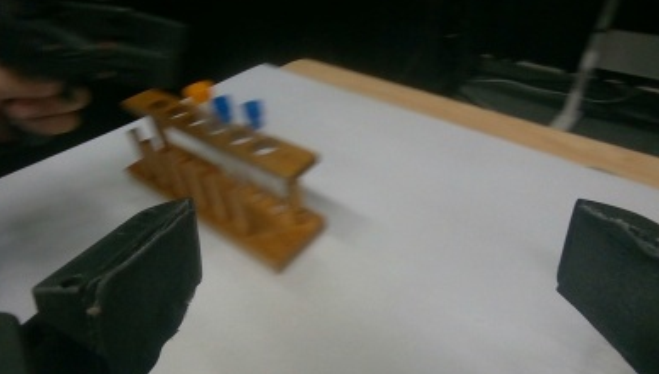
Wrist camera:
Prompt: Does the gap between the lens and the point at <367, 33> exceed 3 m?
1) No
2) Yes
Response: 1

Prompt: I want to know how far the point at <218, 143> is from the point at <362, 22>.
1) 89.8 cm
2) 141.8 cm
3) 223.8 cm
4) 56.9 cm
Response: 2

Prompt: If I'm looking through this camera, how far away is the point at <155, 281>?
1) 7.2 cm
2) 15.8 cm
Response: 1

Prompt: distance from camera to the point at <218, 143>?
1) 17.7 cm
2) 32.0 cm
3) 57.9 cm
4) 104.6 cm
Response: 2

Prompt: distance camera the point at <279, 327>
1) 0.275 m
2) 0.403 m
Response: 1

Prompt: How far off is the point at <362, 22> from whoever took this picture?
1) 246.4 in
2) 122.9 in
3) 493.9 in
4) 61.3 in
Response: 4

